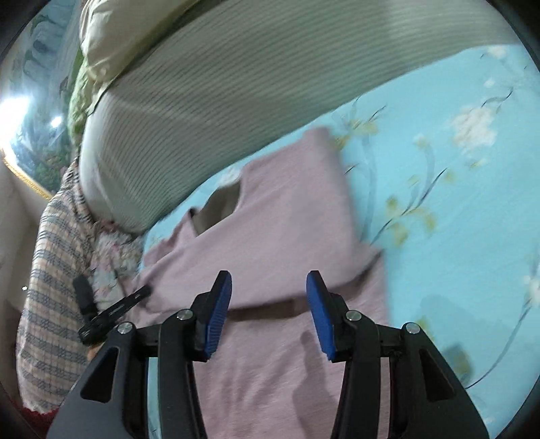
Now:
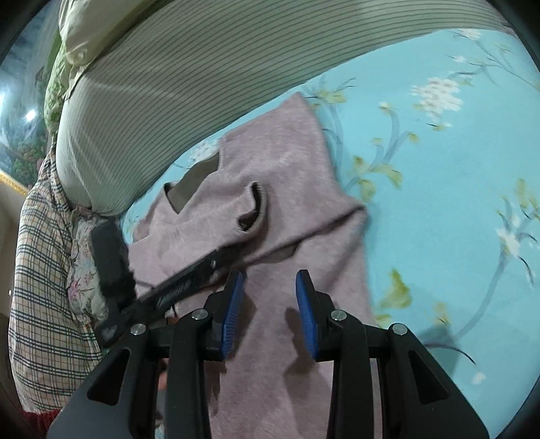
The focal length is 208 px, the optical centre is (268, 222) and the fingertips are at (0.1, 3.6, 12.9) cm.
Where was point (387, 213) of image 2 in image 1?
[418, 260]
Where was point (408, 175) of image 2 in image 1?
[443, 218]
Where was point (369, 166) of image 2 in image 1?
[403, 208]
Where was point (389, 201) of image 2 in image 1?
[423, 247]
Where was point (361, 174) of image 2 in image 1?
[395, 217]
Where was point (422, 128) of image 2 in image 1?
[458, 165]
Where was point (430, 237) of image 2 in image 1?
[462, 285]
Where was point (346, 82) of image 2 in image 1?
[379, 110]
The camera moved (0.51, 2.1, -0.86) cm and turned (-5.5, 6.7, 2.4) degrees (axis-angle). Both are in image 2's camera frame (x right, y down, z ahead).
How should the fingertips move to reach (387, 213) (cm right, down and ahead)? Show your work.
Match in image 1: (418, 260)
Lens distortion: too large to triangulate
Estimated depth ~ 15.8 cm
Right of the camera ~ 10.3 cm
Down from the camera ~ -0.8 cm
From the fingertips = (right, down, depth) - fingertips = (10.3, -0.8, 15.8) - (0.1, 3.6, 12.9) = (10.2, -4.4, 2.9) cm
Between the fingers? no
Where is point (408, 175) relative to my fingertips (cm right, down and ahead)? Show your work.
Match in image 1: (443, 218)
Lens distortion: too large to triangulate
Estimated depth ~ 15.1 cm
Right of the camera ~ 12.5 cm
Down from the camera ~ -4.2 cm
From the fingertips = (right, down, depth) - fingertips = (12.5, -4.2, 15.1) - (0.1, 3.6, 12.9) = (12.4, -7.8, 2.2) cm
Between the fingers? no
